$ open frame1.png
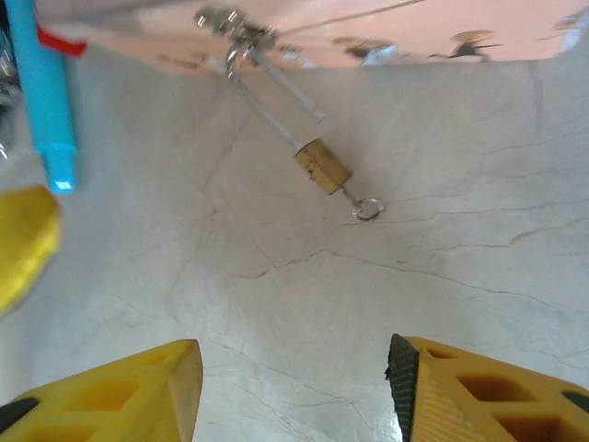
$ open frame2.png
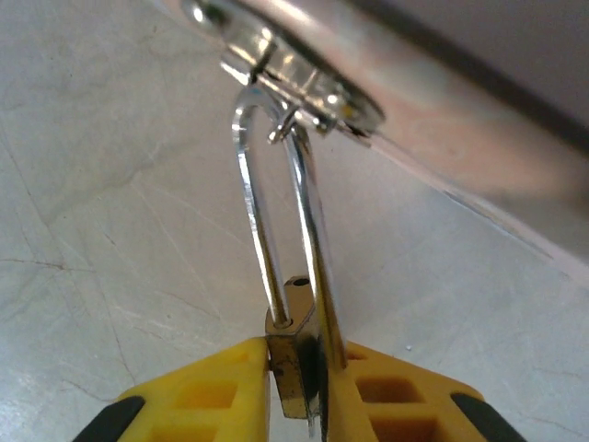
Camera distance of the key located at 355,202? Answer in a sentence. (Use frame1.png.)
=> It's roughly 193 millimetres from the lens.
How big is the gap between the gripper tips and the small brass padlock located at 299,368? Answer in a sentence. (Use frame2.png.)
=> I estimate 8 millimetres.
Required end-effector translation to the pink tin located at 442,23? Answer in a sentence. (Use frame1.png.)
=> Go 52 millimetres to the right, 79 millimetres up and 76 millimetres forward.
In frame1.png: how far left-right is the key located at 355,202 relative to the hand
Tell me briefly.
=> 33 millimetres to the right or so.
